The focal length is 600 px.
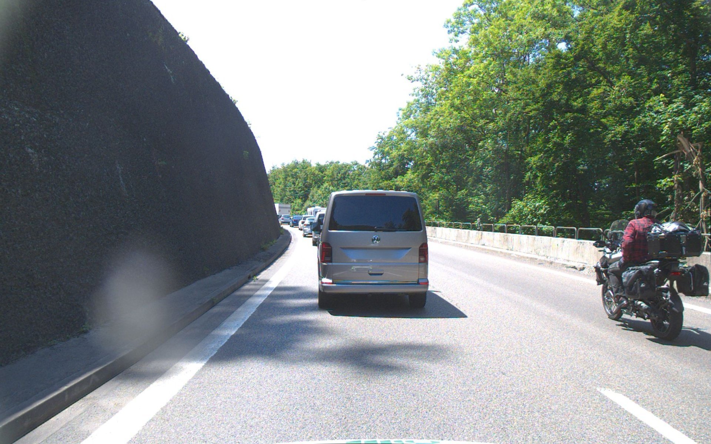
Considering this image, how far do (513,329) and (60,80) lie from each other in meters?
7.16

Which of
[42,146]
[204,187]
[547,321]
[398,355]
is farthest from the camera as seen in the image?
[204,187]

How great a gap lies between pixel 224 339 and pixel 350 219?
2.80m

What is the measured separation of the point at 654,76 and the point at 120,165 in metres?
22.6

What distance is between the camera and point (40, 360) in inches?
230

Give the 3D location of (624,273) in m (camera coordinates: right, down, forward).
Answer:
(3.71, 0.75, 8.45)

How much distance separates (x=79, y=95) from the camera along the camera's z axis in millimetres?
8946

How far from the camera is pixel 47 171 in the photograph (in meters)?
7.24

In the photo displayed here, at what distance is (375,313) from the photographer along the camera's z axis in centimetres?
974

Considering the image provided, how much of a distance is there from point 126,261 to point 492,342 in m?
5.44

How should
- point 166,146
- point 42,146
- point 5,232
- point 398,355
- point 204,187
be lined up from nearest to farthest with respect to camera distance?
point 5,232
point 398,355
point 42,146
point 166,146
point 204,187

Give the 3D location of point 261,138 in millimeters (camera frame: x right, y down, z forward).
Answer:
(-7410, -5664, 44298)

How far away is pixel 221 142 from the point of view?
2099 cm

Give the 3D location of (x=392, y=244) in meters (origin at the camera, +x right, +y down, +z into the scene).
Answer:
(0.49, 0.39, 9.39)

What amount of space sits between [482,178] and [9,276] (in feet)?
146

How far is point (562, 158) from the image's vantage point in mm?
29689

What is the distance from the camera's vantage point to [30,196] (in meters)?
6.71

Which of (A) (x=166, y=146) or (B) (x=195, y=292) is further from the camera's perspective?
(A) (x=166, y=146)

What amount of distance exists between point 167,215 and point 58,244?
4807mm

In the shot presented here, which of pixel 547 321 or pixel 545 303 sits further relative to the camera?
pixel 545 303

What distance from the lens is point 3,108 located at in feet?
21.7

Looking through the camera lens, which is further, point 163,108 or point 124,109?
point 163,108

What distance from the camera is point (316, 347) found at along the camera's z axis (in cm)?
717
